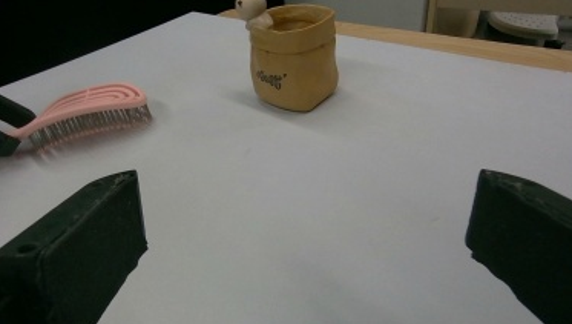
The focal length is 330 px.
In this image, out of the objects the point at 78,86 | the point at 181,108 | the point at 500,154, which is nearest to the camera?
the point at 500,154

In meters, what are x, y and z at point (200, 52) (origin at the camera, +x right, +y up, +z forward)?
(-0.125, 0.158, 0.478)

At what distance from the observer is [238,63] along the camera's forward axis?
0.425 m

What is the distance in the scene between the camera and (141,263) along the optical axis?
203 millimetres

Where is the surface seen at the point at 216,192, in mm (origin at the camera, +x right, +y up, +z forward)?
(-51, -23, 244)

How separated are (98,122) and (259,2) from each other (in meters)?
0.200

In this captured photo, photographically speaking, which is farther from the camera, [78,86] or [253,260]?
[78,86]

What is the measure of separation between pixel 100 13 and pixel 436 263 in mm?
1317

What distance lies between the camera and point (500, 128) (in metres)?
0.257

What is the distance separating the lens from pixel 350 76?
35.7 cm

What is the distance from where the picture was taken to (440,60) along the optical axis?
35.5 cm

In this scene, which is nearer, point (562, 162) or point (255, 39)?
point (562, 162)

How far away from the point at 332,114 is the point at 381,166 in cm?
8.2

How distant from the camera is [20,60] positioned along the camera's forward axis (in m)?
1.004

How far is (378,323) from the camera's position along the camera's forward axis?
15.9 cm

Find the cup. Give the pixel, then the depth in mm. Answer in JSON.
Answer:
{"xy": [293, 57], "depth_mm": 277}

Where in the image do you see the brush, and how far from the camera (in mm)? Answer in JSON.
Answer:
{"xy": [88, 109], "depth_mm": 315}

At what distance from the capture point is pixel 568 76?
30.2 centimetres

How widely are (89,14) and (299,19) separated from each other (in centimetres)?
109.9
